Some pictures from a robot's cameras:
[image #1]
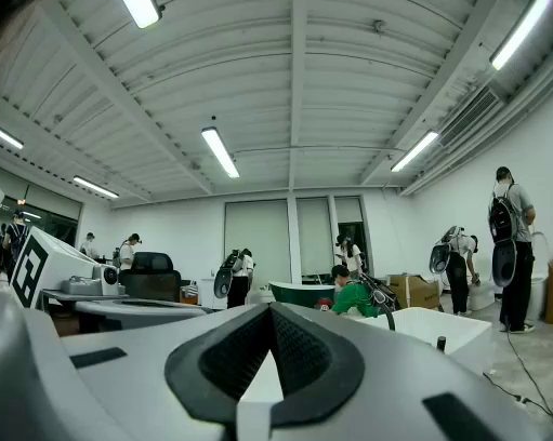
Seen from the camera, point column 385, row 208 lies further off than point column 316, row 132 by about 4.7 ft.
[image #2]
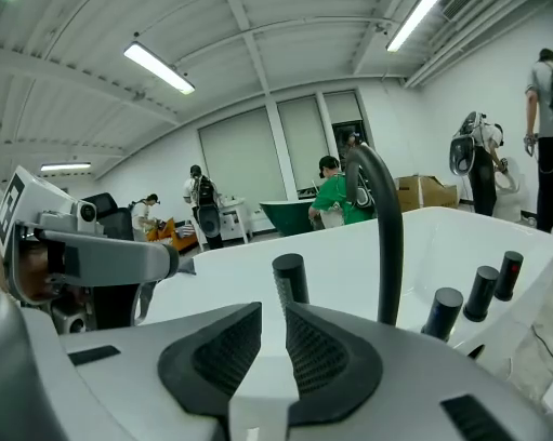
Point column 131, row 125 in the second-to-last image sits 5.6 ft from the camera.
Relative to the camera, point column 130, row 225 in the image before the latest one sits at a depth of 12.8 ft.
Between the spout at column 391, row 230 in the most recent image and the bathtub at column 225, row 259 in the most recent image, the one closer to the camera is the spout.
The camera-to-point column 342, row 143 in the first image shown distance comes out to 8.5 ft.
